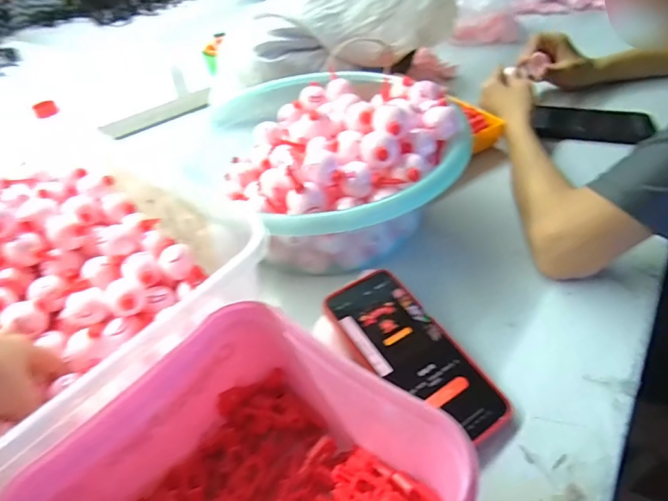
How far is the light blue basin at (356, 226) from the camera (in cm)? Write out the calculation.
Edge pixels: (215, 152), (472, 152)
Real size parallel to the image plane: about 29.7 cm
Apparent size = 472 - 215 = 257 px
Focal length: about 440 px
Depth = focal length * real size / apparent size = 440 * 29.7 / 257 = 50.8 cm
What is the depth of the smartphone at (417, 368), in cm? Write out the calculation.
Edge pixels: (345, 286), (486, 439)
Real size parallel to the image plane: about 17.2 cm
Apparent size = sqrt((486 - 345)^2 + (439 - 286)^2) = 208 px
Depth = focal length * real size / apparent size = 440 * 17.2 / 208 = 36.4 cm
